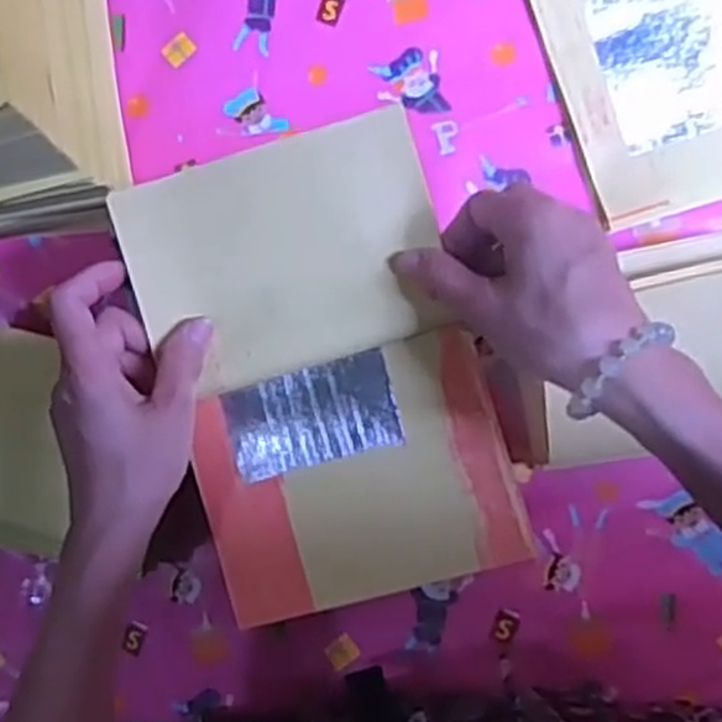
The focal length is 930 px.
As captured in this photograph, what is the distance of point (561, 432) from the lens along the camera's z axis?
553 millimetres

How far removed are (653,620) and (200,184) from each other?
399 millimetres

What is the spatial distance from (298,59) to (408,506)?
323 mm

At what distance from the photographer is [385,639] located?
628 millimetres

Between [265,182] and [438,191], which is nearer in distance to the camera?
[265,182]

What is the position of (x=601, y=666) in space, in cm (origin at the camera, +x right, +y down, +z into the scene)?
(15.1, 19.6, 62.8)

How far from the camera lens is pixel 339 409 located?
483 millimetres

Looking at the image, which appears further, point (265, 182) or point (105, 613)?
point (265, 182)

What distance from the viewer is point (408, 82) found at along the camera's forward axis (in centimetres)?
63.4

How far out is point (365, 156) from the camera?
47.7 cm

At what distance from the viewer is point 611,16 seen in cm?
63.3

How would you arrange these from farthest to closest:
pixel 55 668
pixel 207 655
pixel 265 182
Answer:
pixel 207 655 > pixel 265 182 > pixel 55 668

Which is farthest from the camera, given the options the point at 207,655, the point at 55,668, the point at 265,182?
the point at 207,655

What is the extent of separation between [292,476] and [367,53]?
12.22 inches

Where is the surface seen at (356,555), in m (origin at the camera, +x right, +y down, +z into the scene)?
(-0.004, 0.100, 0.484)

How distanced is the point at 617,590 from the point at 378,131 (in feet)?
1.111

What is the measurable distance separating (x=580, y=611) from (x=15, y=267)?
44.3 cm

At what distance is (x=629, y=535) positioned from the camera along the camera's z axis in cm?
62.3

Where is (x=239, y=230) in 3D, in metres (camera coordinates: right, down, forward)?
(-0.064, -0.068, 0.476)

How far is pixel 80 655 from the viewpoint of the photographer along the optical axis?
40.1 cm

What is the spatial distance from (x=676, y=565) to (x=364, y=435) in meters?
0.254

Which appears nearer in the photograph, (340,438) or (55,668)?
(55,668)

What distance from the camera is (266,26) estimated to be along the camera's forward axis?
63.0 cm
